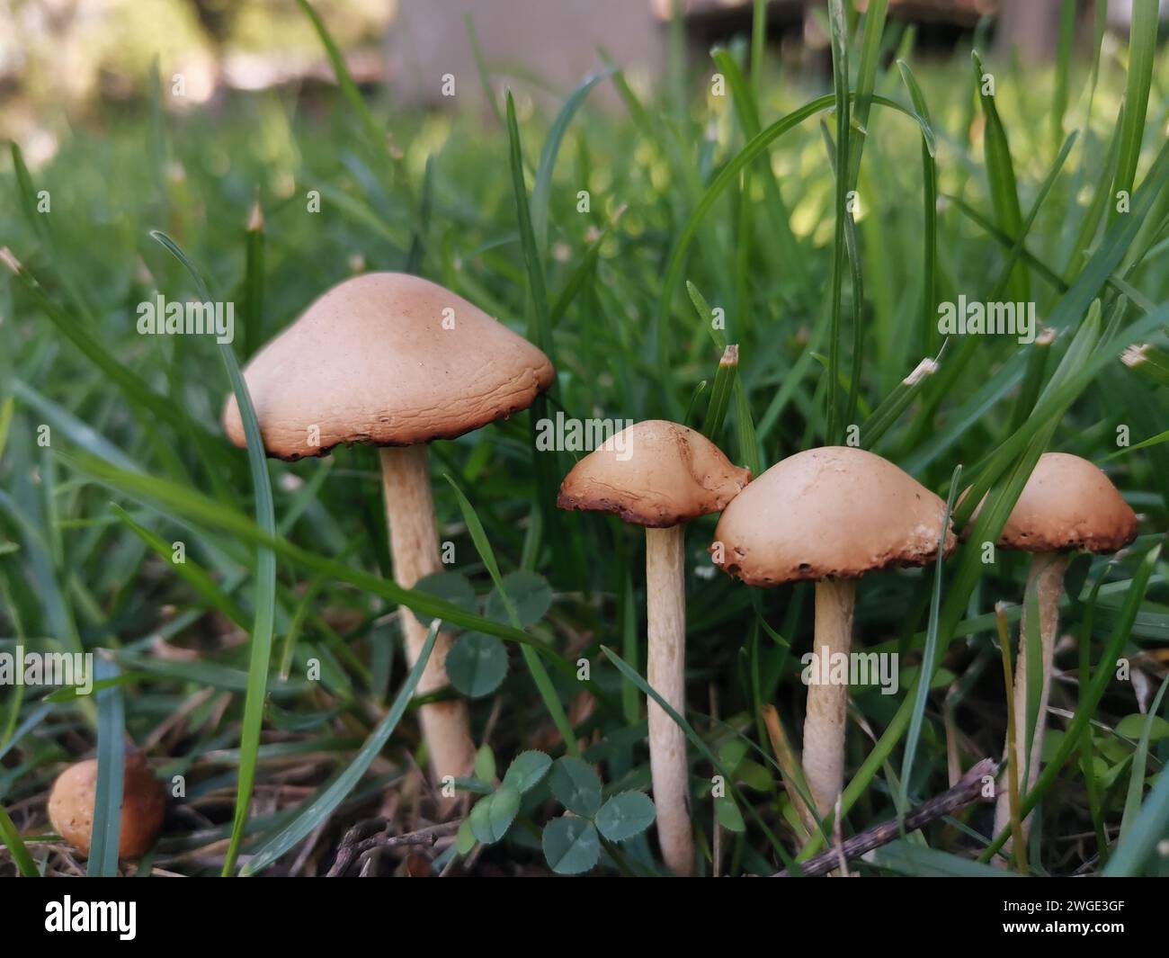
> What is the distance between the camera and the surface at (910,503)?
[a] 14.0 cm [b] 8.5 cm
a
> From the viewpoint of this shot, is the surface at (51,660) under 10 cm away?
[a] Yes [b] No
b
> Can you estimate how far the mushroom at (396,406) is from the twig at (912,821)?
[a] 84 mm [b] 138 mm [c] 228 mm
a
